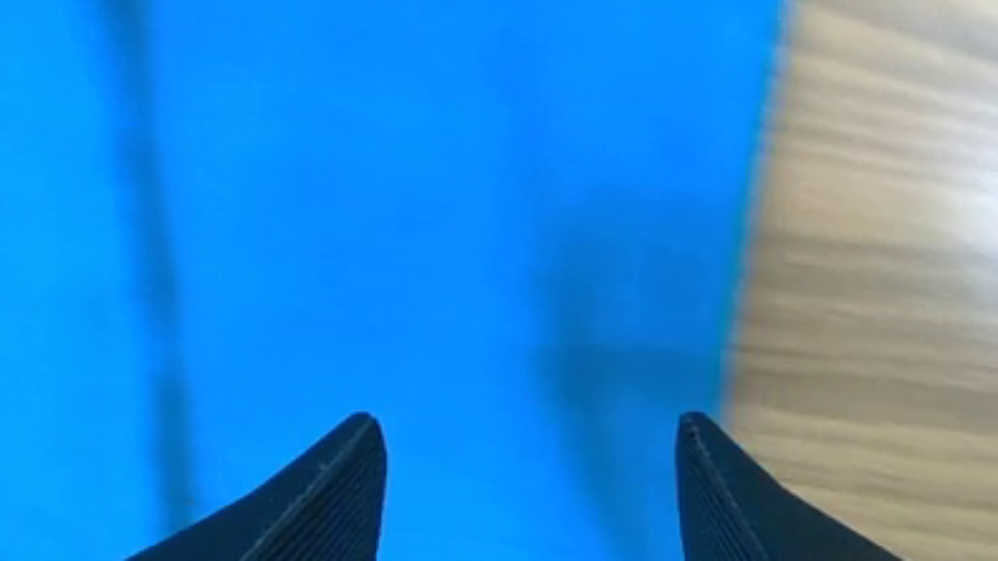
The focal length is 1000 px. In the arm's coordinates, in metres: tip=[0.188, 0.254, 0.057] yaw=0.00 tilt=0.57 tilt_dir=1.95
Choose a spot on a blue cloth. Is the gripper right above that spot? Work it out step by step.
Blue cloth: pixel (251, 69)
Spot straight below the gripper: (582, 340)
Offset right in the picture ≈ -0.059 m
Offset up in the picture ≈ 0.049 m
Picture right, in the arm's axes = (cos(yaw), sin(yaw)) = (cos(0.00), sin(0.00)) = (1.000, 0.000)
Picture up, in the arm's axes = (-sin(yaw), cos(yaw)) = (0.000, 1.000)
Move = offset right × picture right + offset up × picture up = -0.059 × (1.000, 0.000) + 0.049 × (0.000, 1.000) = (-0.059, 0.049) m
Target = tip + move = (0.188, 0.254) + (-0.059, 0.049) = (0.129, 0.303) m
Length of the move = √((-0.059)² + 0.049²) = 0.077 m
Lined up (within 0.02 m)? 0.077 ≥ 0.02, so no
